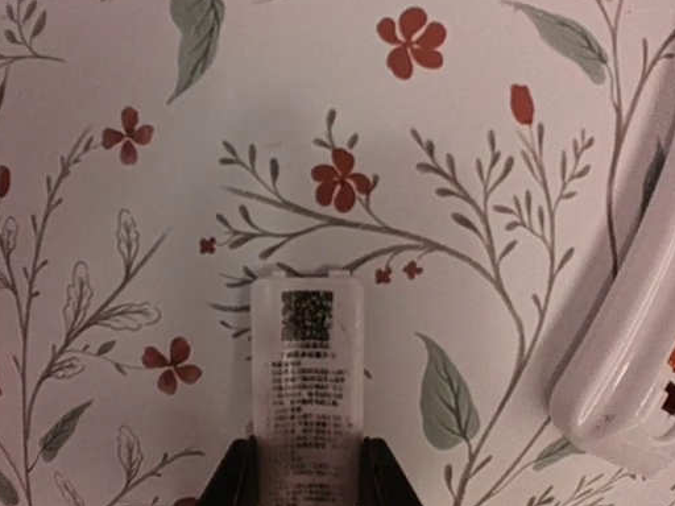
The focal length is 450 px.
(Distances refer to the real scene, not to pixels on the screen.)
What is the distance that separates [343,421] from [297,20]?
0.290 feet

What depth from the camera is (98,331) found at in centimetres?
9.8

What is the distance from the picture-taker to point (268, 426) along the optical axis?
92mm

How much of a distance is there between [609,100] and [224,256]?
102 millimetres

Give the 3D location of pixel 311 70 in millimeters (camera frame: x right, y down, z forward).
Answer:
(-5, -40, 92)

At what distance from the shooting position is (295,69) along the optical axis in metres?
0.092

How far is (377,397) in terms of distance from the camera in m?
0.102

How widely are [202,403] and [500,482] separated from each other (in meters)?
0.081

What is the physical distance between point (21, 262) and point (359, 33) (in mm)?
100

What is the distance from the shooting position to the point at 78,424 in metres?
0.101

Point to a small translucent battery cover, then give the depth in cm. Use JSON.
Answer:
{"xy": [307, 381], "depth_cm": 9.1}

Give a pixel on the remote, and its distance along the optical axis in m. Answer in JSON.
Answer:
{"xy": [667, 302], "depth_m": 0.083}

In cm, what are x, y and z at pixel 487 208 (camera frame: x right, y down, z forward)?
(3.4, -1.0, 9.8)

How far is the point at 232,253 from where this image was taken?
0.097 m

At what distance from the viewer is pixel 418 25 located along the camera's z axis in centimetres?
9.2

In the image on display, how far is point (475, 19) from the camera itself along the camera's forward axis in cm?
9.2
